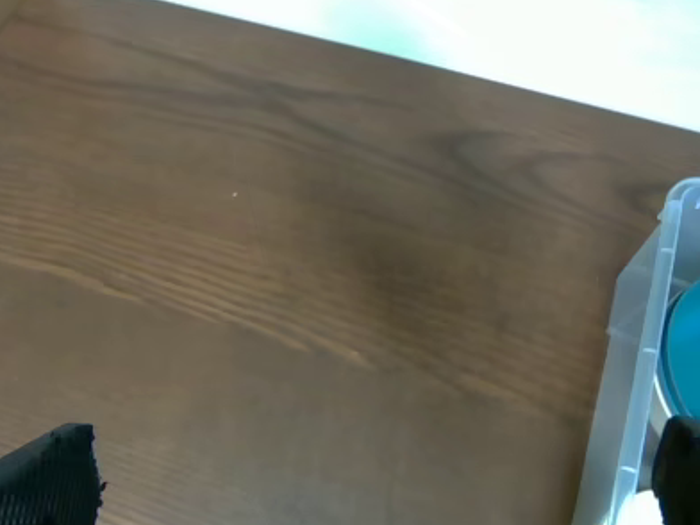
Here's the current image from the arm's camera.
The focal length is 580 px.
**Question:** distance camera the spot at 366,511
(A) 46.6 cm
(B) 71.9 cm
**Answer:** A

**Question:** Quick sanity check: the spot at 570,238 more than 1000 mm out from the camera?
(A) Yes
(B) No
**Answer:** B

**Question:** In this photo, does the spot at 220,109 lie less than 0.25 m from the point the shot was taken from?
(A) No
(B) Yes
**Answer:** A

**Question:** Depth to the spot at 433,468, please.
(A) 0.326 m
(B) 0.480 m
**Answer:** B

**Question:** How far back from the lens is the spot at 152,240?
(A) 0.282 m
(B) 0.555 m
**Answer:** B

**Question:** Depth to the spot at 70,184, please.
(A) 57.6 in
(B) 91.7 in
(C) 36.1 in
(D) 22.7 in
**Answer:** D

